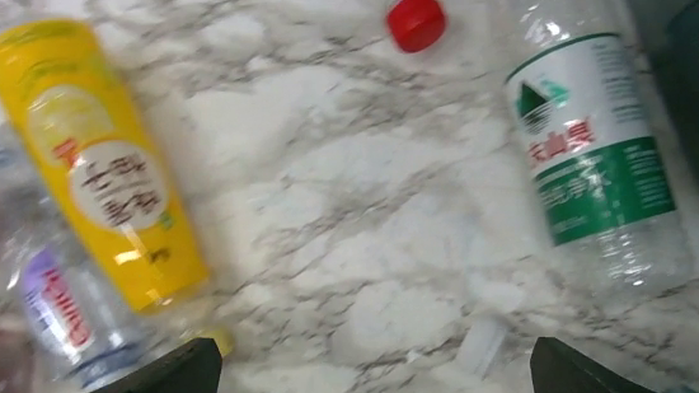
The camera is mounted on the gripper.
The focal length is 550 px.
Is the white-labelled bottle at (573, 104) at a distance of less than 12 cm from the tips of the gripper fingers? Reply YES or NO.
NO

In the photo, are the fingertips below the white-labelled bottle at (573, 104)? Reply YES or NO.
YES

